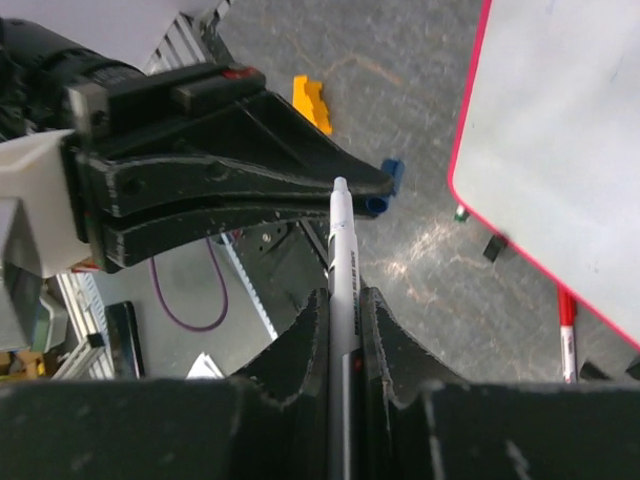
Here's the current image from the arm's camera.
Camera distance of point <210, 49>? Tell me briefly. Along the camera's viewing axis, point <210, 49> is 0.690 m out.
i need the depth for point <411, 54>
Tell me briefly. Seen from the camera, point <411, 54> lies at a depth of 0.485 m.
closer one? point <158, 220> / point <88, 358>
Tell me briefly. Of the two, point <158, 220> and point <88, 358>, the one nearest the camera is point <158, 220>.
